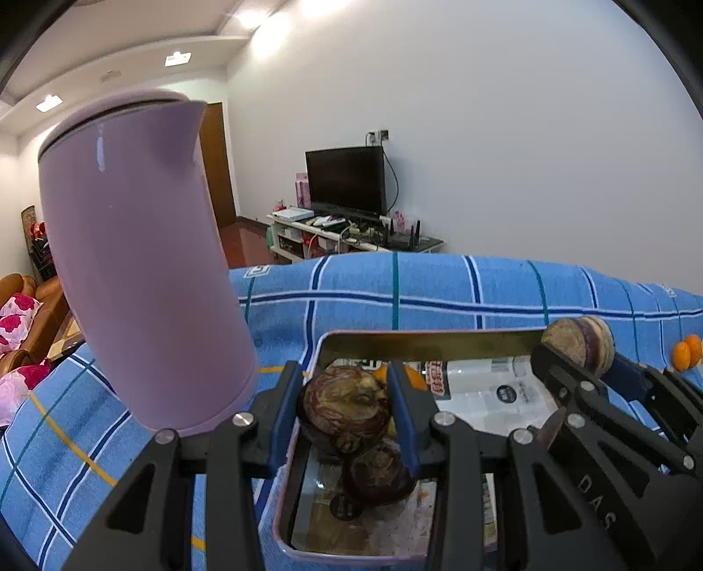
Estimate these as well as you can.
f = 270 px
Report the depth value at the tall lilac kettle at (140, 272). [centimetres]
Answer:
11.3 cm
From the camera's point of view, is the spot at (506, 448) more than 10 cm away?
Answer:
no
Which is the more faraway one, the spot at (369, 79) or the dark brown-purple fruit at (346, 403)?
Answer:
the spot at (369, 79)
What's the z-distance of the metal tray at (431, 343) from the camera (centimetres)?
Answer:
19.7 cm
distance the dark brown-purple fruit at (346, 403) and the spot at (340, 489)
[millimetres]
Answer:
81 mm
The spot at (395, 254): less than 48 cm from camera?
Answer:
yes
